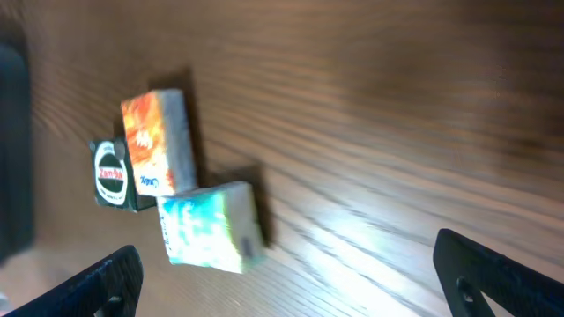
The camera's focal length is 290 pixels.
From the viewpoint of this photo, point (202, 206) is 6.8 inches away.
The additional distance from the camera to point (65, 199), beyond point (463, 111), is 9.6 inches.
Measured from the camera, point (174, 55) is 8.5 inches away.
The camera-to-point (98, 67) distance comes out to 10.9 inches.
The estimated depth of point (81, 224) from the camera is 13.8 inches.
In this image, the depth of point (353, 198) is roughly 6.1 inches.
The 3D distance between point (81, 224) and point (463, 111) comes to 16.1 inches.
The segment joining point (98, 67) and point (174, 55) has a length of 4.6 inches.
